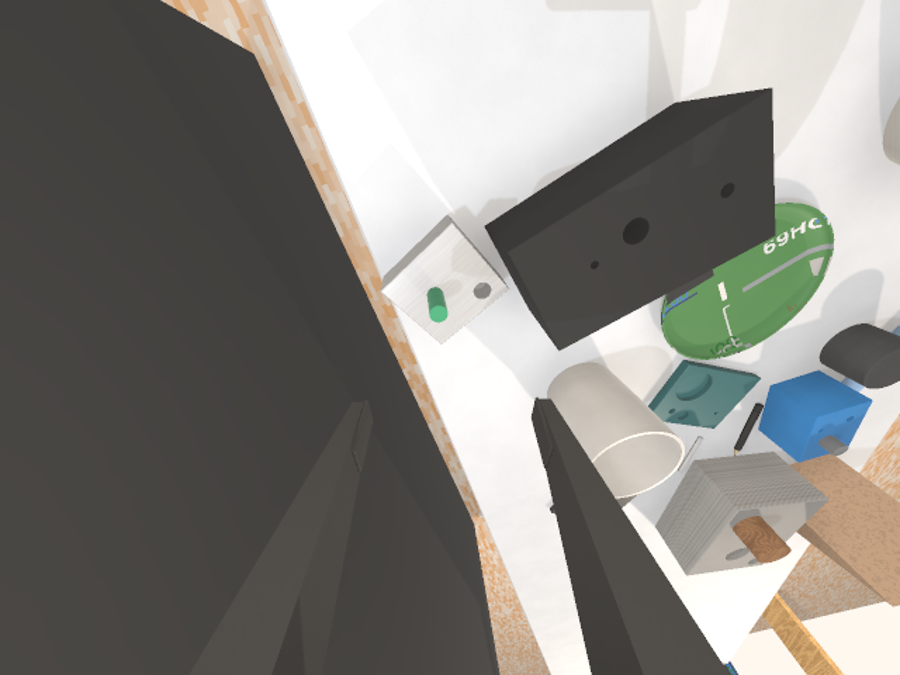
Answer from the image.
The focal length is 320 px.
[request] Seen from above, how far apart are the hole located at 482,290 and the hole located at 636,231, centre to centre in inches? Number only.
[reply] 3.5
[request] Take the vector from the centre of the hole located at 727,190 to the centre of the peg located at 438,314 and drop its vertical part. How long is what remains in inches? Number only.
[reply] 6.7
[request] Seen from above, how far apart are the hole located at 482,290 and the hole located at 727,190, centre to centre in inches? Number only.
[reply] 5.5
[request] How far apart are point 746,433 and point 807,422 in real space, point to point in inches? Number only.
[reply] 2.7
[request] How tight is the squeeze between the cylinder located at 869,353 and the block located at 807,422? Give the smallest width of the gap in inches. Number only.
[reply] 0.3
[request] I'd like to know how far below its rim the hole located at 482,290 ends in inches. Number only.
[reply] 0.7
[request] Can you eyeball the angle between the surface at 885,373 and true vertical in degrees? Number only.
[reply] 90
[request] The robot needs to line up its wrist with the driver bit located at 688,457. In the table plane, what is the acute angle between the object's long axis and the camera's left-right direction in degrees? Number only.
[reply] 89
